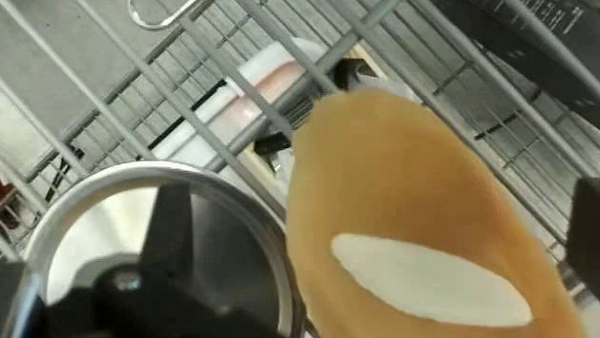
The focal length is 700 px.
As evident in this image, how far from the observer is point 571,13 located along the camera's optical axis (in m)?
0.67

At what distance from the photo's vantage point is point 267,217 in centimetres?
24.3

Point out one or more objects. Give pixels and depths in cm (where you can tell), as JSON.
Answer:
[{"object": "brown bread roll", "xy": [393, 192]}, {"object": "round steel lid", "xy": [234, 247], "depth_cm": 25.0}]

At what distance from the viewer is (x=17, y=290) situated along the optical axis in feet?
0.34

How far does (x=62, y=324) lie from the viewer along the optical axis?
11.0 centimetres

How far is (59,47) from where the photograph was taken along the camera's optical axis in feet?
3.23

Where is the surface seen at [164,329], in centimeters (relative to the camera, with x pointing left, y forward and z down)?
(1.9, 9.8, 2.3)

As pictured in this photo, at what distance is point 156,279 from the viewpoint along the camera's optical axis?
111 mm

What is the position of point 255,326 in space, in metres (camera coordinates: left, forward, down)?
(0.006, 0.094, 0.021)

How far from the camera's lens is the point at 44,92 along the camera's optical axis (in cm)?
99.2

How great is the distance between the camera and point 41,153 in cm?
99.8
